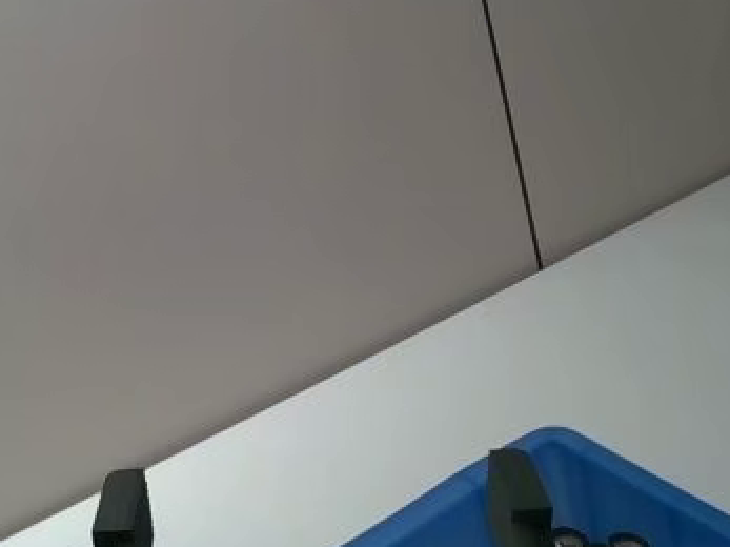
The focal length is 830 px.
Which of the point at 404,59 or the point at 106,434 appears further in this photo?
the point at 404,59

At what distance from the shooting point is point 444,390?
0.570 metres

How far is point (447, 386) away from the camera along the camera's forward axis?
574mm

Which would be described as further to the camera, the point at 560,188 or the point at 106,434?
the point at 560,188

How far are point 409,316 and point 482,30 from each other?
0.743 feet

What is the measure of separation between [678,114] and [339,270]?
0.346 meters

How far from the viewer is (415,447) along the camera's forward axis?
0.524 meters

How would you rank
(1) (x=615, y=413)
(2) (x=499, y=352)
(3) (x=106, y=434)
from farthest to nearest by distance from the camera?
1. (2) (x=499, y=352)
2. (3) (x=106, y=434)
3. (1) (x=615, y=413)

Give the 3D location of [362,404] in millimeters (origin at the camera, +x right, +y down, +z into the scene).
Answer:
(-3, 89, 576)

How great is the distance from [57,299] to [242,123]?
169mm

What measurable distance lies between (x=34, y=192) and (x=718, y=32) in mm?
591

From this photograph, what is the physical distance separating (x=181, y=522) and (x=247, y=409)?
0.388 feet

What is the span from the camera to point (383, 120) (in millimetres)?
606

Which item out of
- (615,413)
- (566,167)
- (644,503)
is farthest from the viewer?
(566,167)

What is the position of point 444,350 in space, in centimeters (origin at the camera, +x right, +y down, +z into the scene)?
(5.6, 5.5, 61.6)

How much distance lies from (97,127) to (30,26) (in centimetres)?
7.3

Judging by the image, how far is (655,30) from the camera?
708 millimetres

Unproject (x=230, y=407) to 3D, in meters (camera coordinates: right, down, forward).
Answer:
(-0.098, 0.096, 0.603)

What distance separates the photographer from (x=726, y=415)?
0.486 metres

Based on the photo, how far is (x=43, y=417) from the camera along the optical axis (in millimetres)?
535

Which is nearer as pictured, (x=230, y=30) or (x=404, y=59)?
(x=230, y=30)

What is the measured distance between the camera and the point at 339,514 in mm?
485

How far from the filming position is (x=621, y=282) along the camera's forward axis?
0.643 m
